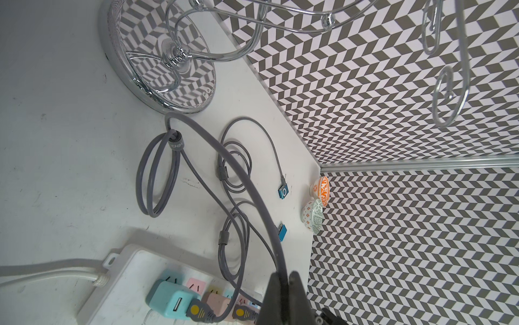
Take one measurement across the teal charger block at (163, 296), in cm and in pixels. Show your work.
True span ≈ 5.3 cm
Edge pixels: (150, 290), (188, 308)
Apparent span = √((188 − 150)² + (308 − 290)²) = 42 px
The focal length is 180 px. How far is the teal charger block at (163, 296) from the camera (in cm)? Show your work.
Depth = focal length × true span / apparent span = 180 × 5.3 / 42 = 22.7 cm
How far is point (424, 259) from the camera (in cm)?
63.9
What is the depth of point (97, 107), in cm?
20.9
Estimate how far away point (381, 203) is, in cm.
75.7
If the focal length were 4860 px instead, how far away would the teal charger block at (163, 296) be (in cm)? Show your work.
Depth = focal length × true span / apparent span = 4860 × 5.3 / 42 = 613.3 cm
